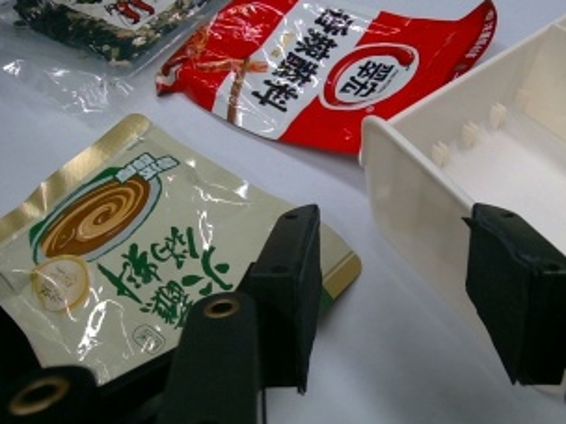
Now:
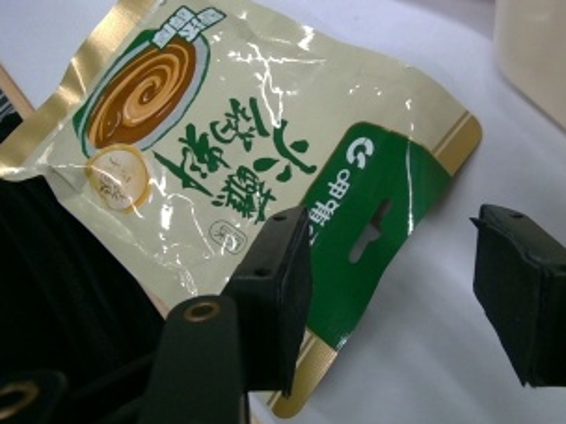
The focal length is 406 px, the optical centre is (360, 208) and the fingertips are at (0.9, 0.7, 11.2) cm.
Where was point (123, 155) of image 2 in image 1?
[70, 264]
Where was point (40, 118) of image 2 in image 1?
out of view
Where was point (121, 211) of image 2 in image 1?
[55, 312]
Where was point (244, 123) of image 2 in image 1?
[180, 246]
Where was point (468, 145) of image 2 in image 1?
[349, 276]
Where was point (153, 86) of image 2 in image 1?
[109, 211]
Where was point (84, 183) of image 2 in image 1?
[25, 285]
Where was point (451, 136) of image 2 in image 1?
[337, 268]
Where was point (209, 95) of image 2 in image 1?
[154, 222]
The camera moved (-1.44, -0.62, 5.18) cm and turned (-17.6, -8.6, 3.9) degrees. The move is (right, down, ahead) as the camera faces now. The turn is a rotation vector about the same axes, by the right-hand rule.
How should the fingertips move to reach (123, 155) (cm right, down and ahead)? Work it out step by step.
Same point in image 1: (70, 264)
Lens distortion: small
Corrected for the turn = (70, 264) rotated by (17.6, 8.6, -3.9) degrees = (154, 155)
Disparity in x = 154 - 123 = 31 px
Pixels from centre = 154 - 360 = -206 px
Depth = (focal length × move right - pixels from centre × move ahead) / disparity = (406 × (-1.44) - (-206) × 5.18) / 31 = (-584.64 - (-1067.08)) / 31 = 482.44 / 31 = 15.6 cm
Right of the camera = (x - centre x) × depth / focal length = (123 - 360) × 15.6 / 406 = -9.1 cm
Down from the camera = (y - centre y) × depth / focal length = (155 - 208) × 15.6 / 406 = -2.0 cm
From the fingertips = (right, down, depth) - fingertips = (-9.1, -2.0, 15.6) - (0.9, 0.7, 11.2) = (-10.0, -2.7, 4.4) cm
Would closing now pinch that exact spot? no
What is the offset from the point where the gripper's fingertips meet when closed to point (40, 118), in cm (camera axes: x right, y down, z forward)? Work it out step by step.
Same point in image 1: out of view, so can't triangulate
Depth ≈ 18.3 cm
Right of the camera ≈ -14.6 cm
Down from the camera ≈ -4.1 cm
From the fingertips = (right, down, depth) - fingertips = (-14.6, -4.1, 18.3) - (0.9, 0.7, 11.2) = (-15.5, -4.8, 7.1) cm
Would closing now pinch that exact spot? no
